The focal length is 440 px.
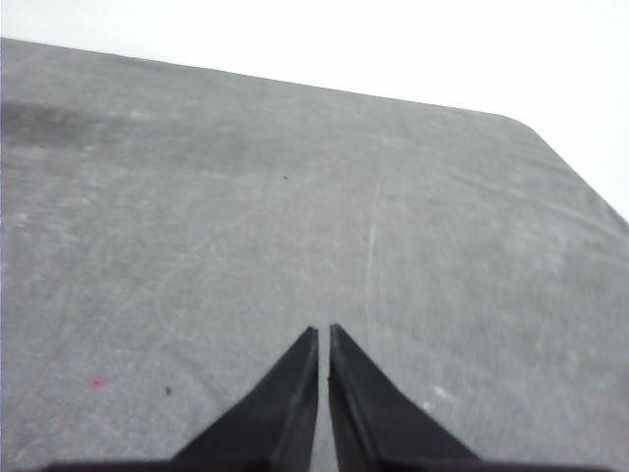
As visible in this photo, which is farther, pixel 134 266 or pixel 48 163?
pixel 48 163

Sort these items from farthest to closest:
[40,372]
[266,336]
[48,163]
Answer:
[48,163], [266,336], [40,372]

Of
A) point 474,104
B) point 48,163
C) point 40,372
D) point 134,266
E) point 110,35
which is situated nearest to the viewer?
point 40,372

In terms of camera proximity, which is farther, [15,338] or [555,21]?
[555,21]

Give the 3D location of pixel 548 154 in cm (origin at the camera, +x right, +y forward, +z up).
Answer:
(31.1, 61.5, 11.0)

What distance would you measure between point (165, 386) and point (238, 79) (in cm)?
50.4

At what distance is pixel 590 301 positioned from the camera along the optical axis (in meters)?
0.362

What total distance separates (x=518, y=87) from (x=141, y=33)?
561 millimetres

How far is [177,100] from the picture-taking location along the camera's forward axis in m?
0.543

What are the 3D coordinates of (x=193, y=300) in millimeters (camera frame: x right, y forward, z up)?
(-84, 289, -43)

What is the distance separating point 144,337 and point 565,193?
1.568 feet

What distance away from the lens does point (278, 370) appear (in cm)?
9.8

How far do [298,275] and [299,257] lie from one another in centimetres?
2.2

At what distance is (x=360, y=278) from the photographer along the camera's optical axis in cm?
33.6

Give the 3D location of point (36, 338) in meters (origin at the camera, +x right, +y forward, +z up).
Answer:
(-0.159, 0.249, -0.058)

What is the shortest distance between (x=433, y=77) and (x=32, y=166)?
1.773ft

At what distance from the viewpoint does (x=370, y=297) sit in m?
0.321

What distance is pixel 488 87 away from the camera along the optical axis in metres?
0.687

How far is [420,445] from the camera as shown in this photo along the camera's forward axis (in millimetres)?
70

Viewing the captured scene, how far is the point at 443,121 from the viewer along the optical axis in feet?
2.132

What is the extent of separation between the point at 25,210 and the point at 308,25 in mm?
453

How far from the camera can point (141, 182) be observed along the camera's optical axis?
1.280 feet

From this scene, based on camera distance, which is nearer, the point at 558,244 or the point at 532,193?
the point at 558,244
